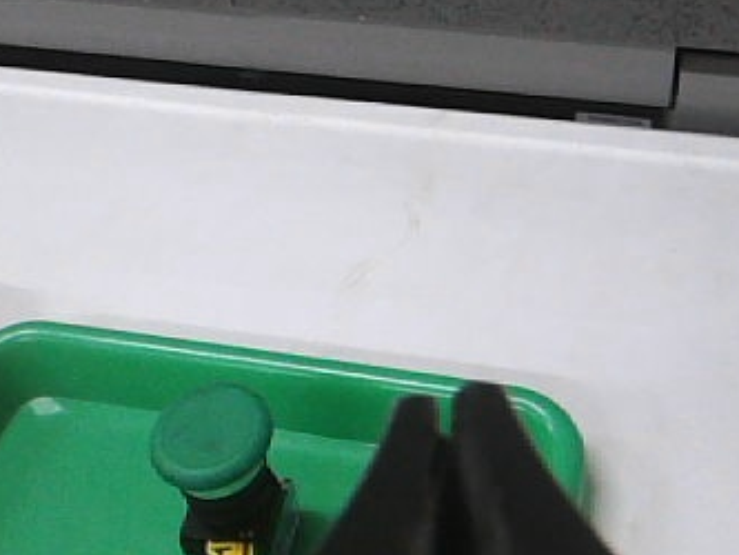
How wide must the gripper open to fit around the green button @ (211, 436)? 3.7 centimetres.
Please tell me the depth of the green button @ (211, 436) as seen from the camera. 34.3 centimetres.
